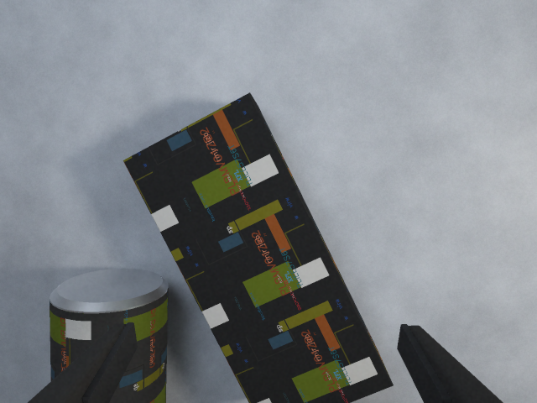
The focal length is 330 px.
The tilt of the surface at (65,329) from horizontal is 14°.
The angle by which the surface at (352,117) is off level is 0°.
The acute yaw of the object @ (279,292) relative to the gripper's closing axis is 63°.
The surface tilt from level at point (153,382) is 73°.
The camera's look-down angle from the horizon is 83°.
